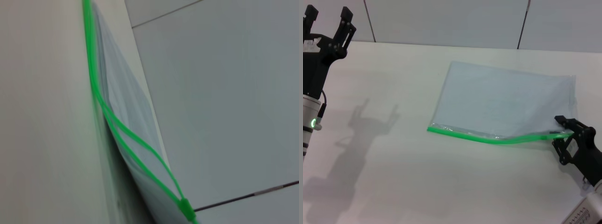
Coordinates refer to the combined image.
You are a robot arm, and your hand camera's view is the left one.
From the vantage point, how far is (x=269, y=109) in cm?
46.0

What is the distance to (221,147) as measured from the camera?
457mm

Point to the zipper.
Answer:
[96, 89]

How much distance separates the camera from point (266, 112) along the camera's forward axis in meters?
0.459

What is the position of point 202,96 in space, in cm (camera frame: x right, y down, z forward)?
(8.8, -2.8, 49.7)

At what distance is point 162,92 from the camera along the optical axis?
0.515m

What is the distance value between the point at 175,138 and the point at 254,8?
11.88 inches

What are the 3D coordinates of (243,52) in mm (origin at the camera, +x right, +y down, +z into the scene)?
(167, -111, 523)

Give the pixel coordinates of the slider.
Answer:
[186,208]

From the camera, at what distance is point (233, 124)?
0.465 meters

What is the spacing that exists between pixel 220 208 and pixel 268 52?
28.7 cm

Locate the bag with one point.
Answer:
[133, 126]

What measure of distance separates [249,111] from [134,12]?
0.311 metres

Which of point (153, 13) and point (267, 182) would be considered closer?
point (267, 182)

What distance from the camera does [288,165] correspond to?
42.3cm

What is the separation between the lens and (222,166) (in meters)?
0.447

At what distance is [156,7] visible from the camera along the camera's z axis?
23.08 inches

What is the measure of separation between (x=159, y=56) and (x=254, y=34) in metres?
0.182
